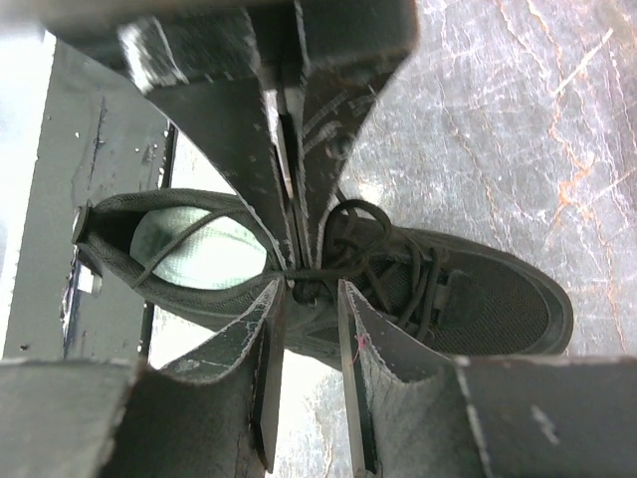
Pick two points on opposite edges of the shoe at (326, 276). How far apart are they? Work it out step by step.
True span ~ 25.5 cm
Edges: (95, 205), (562, 350)
Span in pixels = sqrt((562 - 95)**2 + (350 - 205)**2) = 489 px
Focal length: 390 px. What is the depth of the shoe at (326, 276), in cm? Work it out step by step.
Depth = focal length * true span / span in pixels = 390 * 25.5 / 489 = 20.3 cm
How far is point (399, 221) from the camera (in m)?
0.286
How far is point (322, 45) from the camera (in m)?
0.067
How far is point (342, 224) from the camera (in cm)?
19.1
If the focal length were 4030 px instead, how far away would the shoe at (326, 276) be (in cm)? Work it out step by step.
Depth = focal length * true span / span in pixels = 4030 * 25.5 / 489 = 210.2 cm
